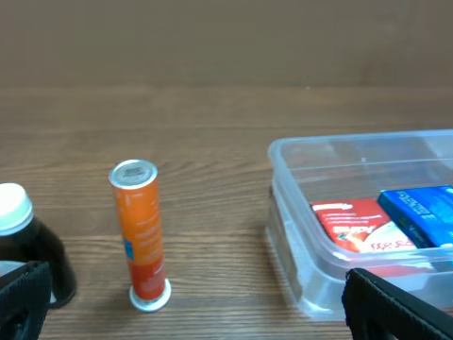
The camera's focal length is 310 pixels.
(1) Suppose each object is pasted where the other one was. Is the orange cylindrical tube now to the left or right of the white cap near (3, 203)?
Solution: left
(2) Quick one: tapping the orange cylindrical tube to move it nearer the bottle near (24, 241). right or left side, as seen in the image?
Solution: right
